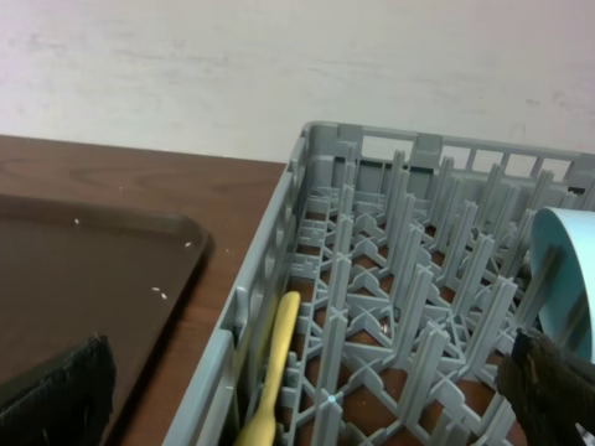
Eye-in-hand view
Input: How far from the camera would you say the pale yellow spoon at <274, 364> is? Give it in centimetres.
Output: It's 26.4 cm away.
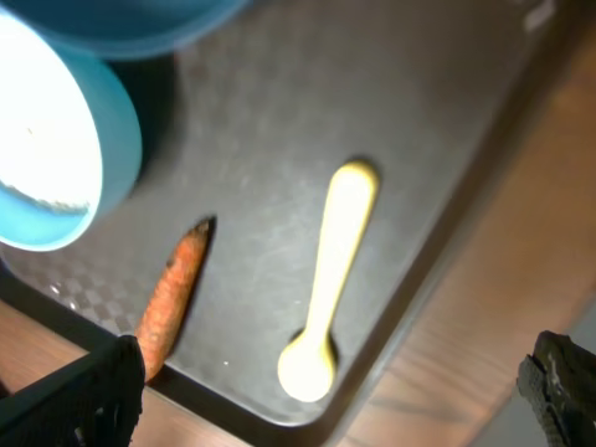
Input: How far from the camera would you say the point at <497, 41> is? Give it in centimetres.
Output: It's 16.3 cm away.
